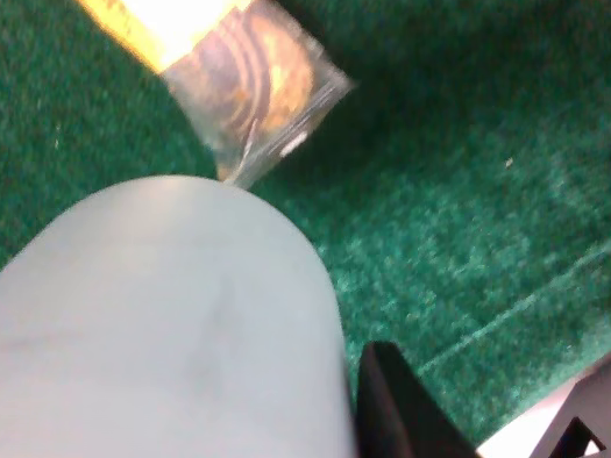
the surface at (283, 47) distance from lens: 21.8 cm
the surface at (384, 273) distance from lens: 29.3 cm
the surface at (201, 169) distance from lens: 26.1 cm
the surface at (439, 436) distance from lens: 9.0 cm
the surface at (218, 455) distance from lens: 8.3 cm
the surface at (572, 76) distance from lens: 26.6 cm
